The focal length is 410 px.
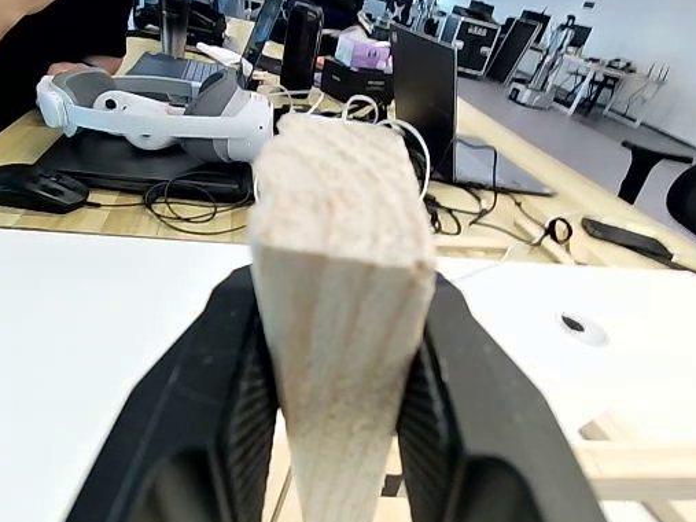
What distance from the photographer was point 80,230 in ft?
1.49

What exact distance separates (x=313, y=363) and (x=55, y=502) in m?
0.27

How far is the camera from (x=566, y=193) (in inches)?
36.85

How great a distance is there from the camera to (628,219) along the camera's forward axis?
87.9 centimetres

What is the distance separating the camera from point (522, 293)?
548mm

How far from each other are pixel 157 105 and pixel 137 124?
71 mm

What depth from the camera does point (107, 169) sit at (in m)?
0.53

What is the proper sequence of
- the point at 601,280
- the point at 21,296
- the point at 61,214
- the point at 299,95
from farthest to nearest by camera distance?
the point at 299,95 > the point at 601,280 > the point at 61,214 > the point at 21,296

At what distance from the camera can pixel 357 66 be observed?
1155mm

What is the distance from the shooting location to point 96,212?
1.603ft

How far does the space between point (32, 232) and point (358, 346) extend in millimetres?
494

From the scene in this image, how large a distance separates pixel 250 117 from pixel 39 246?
29.7cm

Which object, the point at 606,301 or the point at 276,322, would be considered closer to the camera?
the point at 276,322

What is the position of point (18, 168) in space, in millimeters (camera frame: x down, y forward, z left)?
(-107, 471, 380)

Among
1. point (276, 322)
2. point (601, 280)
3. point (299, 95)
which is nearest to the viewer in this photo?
point (276, 322)

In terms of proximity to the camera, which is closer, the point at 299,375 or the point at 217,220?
the point at 299,375

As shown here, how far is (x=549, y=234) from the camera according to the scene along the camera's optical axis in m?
0.72

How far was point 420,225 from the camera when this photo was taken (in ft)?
0.20

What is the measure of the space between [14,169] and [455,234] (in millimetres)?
583

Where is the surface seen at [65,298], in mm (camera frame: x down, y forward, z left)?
(34, 368, 253)

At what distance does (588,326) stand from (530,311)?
0.07 m

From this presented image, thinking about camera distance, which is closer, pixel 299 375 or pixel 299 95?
pixel 299 375

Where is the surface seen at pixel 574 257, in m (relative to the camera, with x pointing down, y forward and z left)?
(-0.006, 0.670, -0.360)
